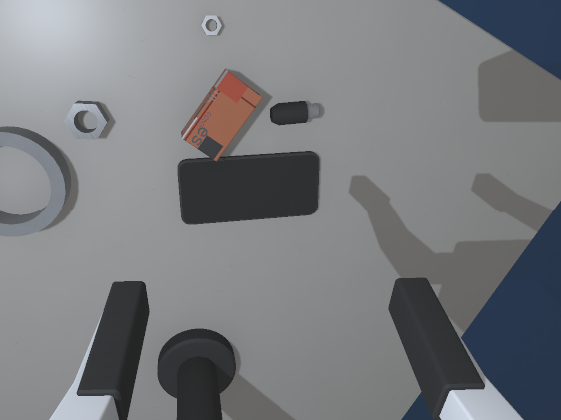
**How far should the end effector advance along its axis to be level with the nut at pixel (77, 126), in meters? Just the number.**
0.283

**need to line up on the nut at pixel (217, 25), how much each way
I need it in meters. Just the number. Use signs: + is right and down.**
-0.024, -0.010

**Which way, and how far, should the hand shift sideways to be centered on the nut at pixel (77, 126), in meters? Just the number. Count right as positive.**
-0.153

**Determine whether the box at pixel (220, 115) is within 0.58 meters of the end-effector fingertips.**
Yes

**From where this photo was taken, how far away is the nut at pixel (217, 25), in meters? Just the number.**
0.390

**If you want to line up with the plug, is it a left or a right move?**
right

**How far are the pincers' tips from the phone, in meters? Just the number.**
0.323

